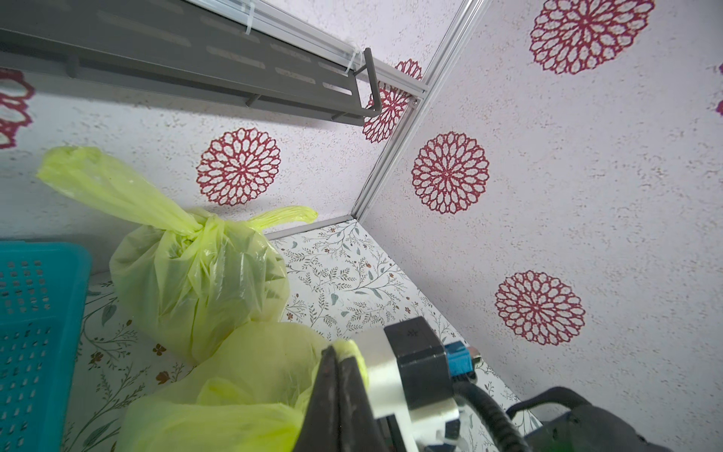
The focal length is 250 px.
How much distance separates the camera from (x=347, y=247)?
712mm

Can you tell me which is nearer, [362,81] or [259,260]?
[259,260]

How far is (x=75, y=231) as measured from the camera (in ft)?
1.180

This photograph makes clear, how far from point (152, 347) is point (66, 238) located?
0.623 feet

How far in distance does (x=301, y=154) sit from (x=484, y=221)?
1.610 ft

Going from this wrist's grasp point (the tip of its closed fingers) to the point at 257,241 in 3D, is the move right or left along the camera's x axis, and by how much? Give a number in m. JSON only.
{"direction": "left", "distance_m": 0.099}

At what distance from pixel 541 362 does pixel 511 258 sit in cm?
24.9

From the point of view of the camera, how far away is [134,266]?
24.6cm

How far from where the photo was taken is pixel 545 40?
0.521m

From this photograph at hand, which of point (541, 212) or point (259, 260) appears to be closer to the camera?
point (259, 260)

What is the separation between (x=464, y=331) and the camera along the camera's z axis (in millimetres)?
742

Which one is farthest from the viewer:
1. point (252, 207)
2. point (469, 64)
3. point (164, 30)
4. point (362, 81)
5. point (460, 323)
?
point (460, 323)

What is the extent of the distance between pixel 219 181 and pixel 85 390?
32.1 cm

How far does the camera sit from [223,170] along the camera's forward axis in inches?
18.12

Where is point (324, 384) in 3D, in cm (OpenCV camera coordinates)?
(-0.6, 4.5, 7.6)

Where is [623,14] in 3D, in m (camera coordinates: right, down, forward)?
(0.497, -0.347, 0.449)

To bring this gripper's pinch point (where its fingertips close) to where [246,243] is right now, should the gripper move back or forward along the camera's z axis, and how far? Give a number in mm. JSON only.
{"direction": "forward", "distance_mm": 186}

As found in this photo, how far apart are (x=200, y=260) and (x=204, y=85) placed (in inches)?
6.41

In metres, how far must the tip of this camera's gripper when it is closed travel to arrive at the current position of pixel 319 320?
0.442

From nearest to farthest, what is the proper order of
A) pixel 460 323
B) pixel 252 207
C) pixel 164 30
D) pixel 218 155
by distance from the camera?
pixel 164 30 < pixel 218 155 < pixel 252 207 < pixel 460 323

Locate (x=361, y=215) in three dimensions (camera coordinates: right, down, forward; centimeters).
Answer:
(6.1, -2.8, 89.0)

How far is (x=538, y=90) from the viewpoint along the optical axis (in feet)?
1.779

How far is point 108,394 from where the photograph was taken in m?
0.315

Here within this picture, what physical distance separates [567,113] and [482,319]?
50.5 centimetres

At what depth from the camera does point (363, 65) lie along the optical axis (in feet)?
1.489

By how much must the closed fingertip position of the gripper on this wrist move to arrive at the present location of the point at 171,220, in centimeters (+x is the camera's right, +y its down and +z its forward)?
(-16.2, -5.4, 14.3)

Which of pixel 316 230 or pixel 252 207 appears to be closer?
pixel 252 207
